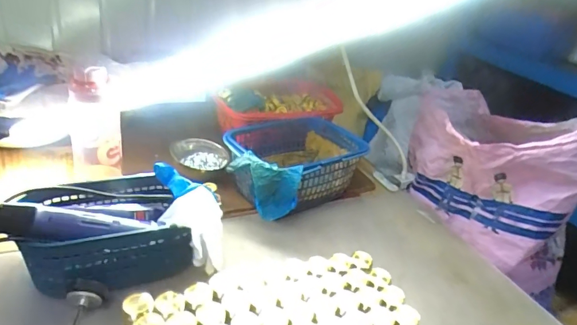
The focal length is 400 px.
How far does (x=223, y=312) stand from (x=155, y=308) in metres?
0.07

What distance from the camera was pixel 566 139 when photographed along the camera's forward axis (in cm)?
61.6

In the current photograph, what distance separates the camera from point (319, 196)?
720mm

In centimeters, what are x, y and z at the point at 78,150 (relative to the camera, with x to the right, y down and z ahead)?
(-38.0, -2.2, 73.0)

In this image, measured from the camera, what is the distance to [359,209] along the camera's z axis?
757mm

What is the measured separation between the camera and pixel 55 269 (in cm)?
46.1

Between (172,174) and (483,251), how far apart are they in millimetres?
554

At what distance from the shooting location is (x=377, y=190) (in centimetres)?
85.6

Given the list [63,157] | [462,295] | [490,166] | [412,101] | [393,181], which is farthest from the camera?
[412,101]

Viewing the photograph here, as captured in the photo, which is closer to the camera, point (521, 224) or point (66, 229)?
point (66, 229)

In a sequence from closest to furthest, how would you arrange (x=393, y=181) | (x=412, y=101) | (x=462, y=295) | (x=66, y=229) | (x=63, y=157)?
(x=66, y=229) < (x=462, y=295) < (x=63, y=157) < (x=393, y=181) < (x=412, y=101)

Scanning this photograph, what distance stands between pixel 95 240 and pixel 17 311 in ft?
0.43

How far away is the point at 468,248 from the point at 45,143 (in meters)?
0.80

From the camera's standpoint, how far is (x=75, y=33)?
925mm

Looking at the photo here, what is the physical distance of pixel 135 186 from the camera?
23.68 inches

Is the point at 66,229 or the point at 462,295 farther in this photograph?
the point at 462,295

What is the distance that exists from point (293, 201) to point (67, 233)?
30.8 cm

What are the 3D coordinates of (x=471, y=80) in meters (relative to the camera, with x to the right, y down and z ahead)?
(0.564, -0.253, 1.239)

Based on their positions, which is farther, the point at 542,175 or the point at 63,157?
the point at 63,157

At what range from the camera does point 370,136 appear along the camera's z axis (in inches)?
51.95

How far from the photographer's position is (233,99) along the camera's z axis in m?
0.86

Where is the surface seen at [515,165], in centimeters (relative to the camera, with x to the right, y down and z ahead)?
(36.7, 0.5, 65.2)

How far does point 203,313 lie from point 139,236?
0.422 ft
